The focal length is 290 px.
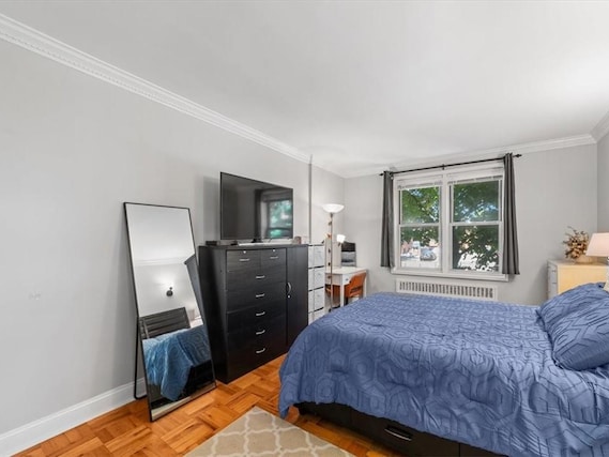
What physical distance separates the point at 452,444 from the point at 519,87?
2.79 meters

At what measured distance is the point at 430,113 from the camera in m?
2.99

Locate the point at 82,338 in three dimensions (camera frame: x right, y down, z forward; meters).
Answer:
(-1.61, 0.81, 2.15)

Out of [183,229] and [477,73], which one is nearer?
[477,73]

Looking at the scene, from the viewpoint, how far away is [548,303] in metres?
2.26

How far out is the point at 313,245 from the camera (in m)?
3.97

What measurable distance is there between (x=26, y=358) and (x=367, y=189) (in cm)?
476

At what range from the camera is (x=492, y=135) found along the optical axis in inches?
141

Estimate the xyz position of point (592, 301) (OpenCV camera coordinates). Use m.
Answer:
(1.87, 0.47, 1.79)

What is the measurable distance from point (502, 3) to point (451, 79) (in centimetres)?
77

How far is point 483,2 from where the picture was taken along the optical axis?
1567mm

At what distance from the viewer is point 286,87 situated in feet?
8.21

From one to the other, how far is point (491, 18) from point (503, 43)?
0.99 feet

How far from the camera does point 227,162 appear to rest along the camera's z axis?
129 inches

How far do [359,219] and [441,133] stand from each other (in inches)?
87.5

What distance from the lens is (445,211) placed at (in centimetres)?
454

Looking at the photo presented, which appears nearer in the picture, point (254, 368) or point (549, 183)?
point (254, 368)

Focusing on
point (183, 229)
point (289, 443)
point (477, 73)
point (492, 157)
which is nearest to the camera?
point (289, 443)

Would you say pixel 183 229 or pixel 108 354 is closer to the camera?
pixel 108 354

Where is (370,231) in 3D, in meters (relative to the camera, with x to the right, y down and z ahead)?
(1.23, 0.06, 5.23)

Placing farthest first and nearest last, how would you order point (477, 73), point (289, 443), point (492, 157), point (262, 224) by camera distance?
1. point (492, 157)
2. point (262, 224)
3. point (477, 73)
4. point (289, 443)

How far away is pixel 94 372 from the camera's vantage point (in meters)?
2.21

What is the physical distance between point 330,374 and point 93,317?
1803mm
